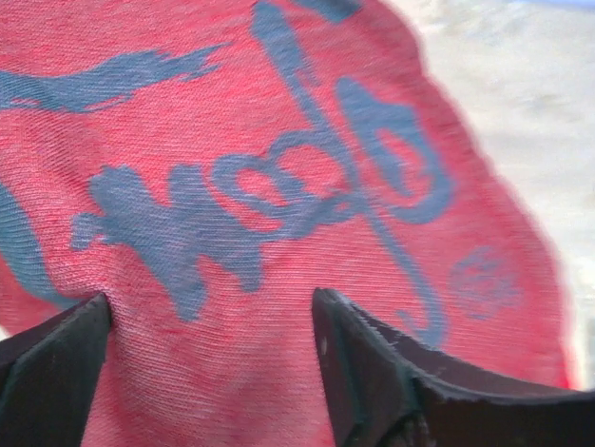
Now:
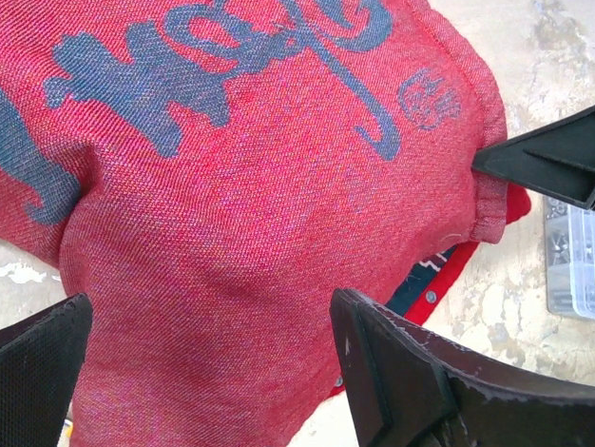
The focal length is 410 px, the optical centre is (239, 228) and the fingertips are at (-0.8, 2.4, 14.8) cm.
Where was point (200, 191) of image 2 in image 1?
[213, 368]
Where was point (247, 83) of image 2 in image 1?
[288, 248]
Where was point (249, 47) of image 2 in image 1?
[297, 209]
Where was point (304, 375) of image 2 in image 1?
out of view
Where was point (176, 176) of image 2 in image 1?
[191, 347]
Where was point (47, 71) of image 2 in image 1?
[78, 205]
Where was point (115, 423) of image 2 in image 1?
out of view
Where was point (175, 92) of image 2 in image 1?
[209, 245]
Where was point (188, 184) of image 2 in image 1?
[202, 358]
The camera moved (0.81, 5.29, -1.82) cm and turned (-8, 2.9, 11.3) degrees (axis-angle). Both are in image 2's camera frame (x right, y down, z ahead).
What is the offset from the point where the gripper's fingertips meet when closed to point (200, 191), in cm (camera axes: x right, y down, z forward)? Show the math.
Same point in image 1: (213, 368)
Lens distortion: small
With the camera's turn undone = (213, 368) rotated by (8, -2.9, -11.3) degrees = (215, 311)
Shift in y = 311 - 191 = 120 px
Pixels from centre = 311 - 228 = 83 px
Depth = (focal length · move down - pixels from centre · move ahead) / shift = (410 · 5.29 - 83 · (-1.82)) / 120 = (2168.9 - (-151.06)) / 120 = 2319.96 / 120 = 19.3 cm
Right of the camera = (x - centre x) · depth / focal length = (200 - 239) · 19.3 / 410 = -1.8 cm
Down from the camera = (y - centre y) · depth / focal length = (191 - 228) · 19.3 / 410 = -1.7 cm
Offset = (right, down, depth) - fingertips = (-1.8, -1.7, 19.3) - (-0.8, 2.4, 14.8) = (-1.0, -4.1, 4.5) cm
Between the fingers? no
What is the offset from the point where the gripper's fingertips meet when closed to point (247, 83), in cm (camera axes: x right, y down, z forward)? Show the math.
Same point in image 1: (288, 248)
Lens distortion: small
With the camera's turn undone = (288, 248) rotated by (8, -2.9, -11.3) degrees = (265, 183)
Shift in y = 183 - 83 = 100 px
Pixels from centre = 183 - 228 = -45 px
Depth = (focal length · move down - pixels from centre · move ahead) / shift = (410 · 5.29 - (-45) · (-1.82)) / 100 = (2168.9 - 81.9) / 100 = 2087 / 100 = 20.9 cm
Right of the camera = (x - centre x) · depth / focal length = (247 - 239) · 20.9 / 410 = 0.4 cm
Down from the camera = (y - centre y) · depth / focal length = (83 - 228) · 20.9 / 410 = -7.4 cm
Offset = (right, down, depth) - fingertips = (0.4, -7.4, 20.9) - (-0.8, 2.4, 14.8) = (1.2, -9.8, 6.1) cm
Between the fingers? no
